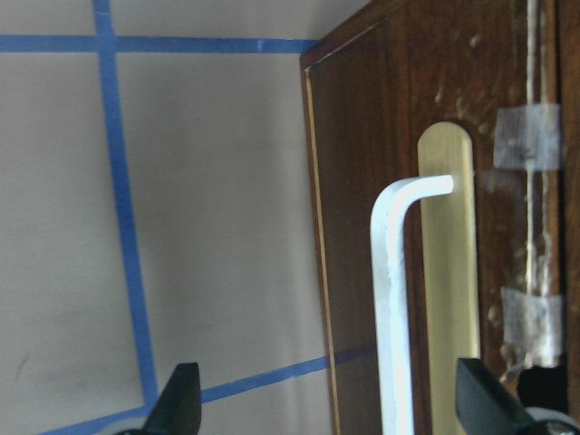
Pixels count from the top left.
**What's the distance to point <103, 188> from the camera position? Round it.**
27 centimeters

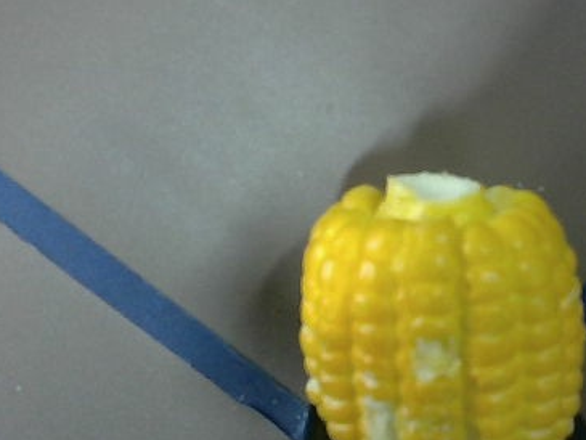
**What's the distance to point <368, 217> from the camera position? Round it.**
13 centimeters

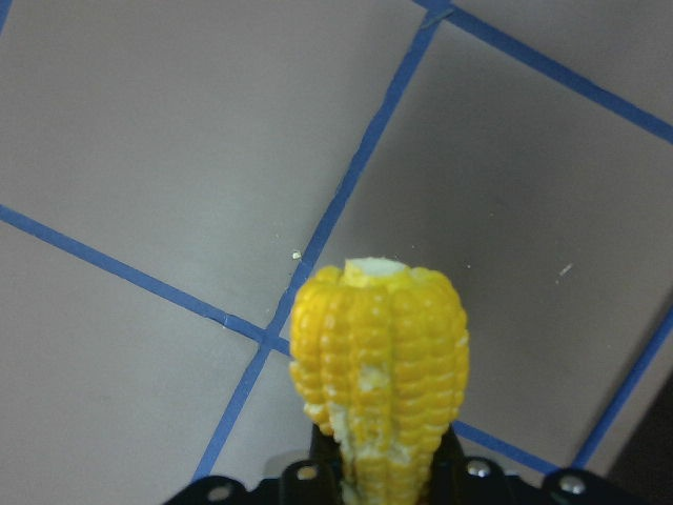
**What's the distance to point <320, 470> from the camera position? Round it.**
11 centimeters

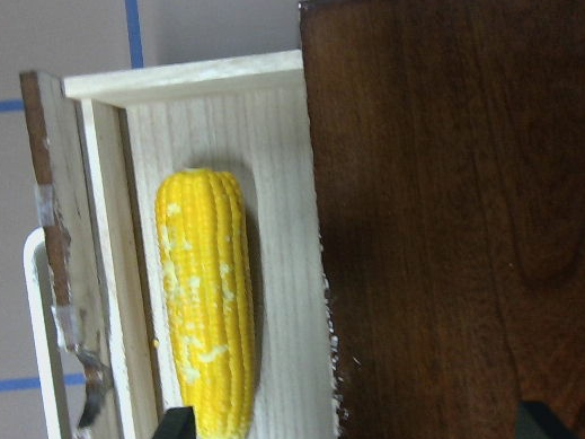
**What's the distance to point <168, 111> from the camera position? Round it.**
32 centimeters

